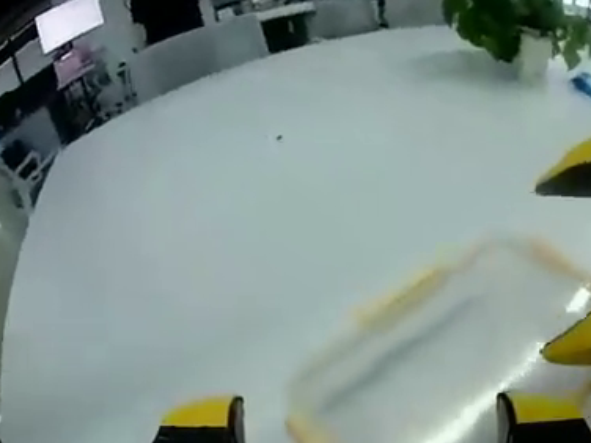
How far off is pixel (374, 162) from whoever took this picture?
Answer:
39.6 centimeters
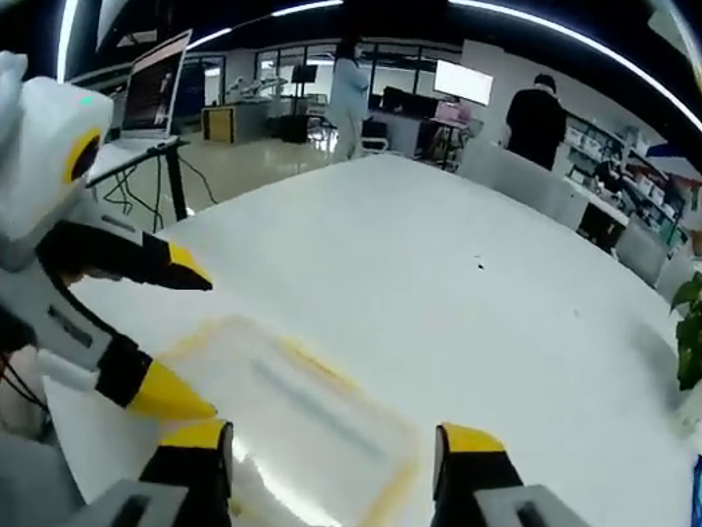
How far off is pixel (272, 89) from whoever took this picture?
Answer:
419.3 centimeters
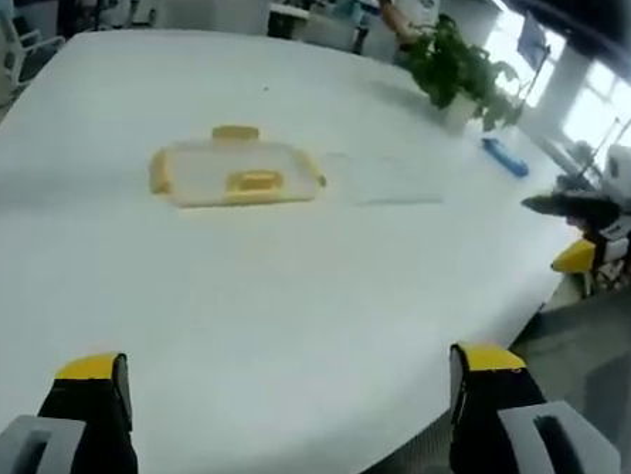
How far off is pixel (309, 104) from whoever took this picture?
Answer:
55.8 centimeters
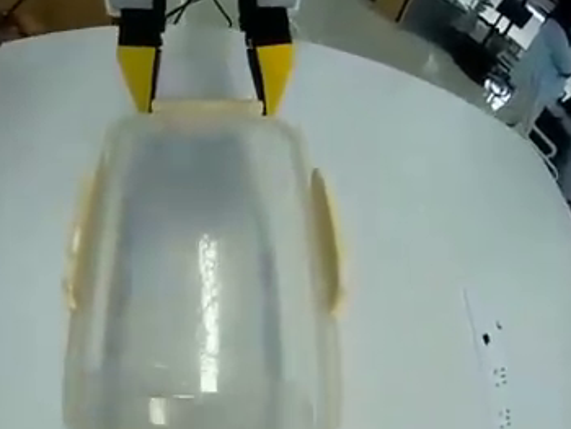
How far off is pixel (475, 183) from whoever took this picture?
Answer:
45.8 centimeters
